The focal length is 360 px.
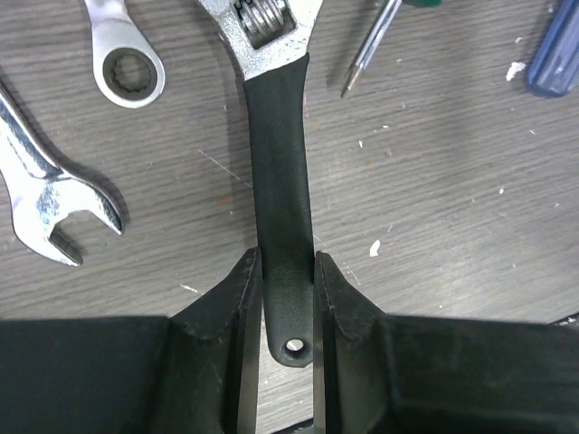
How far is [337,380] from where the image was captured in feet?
0.23

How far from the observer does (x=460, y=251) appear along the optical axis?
20.5 centimetres

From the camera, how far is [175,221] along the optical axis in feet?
0.48

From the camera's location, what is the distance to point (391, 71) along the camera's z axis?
0.482ft

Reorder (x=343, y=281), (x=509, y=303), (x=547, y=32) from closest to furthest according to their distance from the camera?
(x=343, y=281) → (x=547, y=32) → (x=509, y=303)

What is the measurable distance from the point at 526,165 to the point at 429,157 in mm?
66

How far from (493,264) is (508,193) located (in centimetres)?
4.8

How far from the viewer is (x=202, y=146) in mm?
137

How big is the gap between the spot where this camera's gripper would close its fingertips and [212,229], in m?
0.03

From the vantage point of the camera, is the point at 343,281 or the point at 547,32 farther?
the point at 547,32

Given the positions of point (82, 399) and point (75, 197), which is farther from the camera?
point (75, 197)

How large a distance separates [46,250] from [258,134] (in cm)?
8.9

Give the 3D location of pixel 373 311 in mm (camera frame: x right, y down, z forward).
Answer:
(20, 23, 86)

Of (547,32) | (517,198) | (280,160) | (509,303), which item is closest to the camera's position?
(280,160)

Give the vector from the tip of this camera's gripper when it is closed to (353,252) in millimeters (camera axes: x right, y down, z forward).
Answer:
(35, 0, 31)

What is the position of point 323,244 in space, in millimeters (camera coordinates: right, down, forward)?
(16, 13, 173)

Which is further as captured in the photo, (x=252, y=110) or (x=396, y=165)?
(x=396, y=165)

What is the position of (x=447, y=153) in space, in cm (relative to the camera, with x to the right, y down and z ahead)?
(7.7, -3.2, 17.3)

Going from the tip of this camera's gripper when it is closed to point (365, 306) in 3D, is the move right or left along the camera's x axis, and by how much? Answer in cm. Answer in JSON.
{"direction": "right", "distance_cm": 2.1}

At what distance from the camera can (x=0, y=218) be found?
126 millimetres

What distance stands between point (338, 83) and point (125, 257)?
11.3 centimetres

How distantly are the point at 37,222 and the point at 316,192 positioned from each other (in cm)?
10.8

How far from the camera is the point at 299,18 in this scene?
11.2cm

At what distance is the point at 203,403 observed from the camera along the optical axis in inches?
2.42

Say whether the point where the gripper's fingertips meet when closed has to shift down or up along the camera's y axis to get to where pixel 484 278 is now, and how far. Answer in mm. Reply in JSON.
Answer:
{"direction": "down", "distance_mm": 21}

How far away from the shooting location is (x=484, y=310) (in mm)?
235

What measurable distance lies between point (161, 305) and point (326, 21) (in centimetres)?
13.7
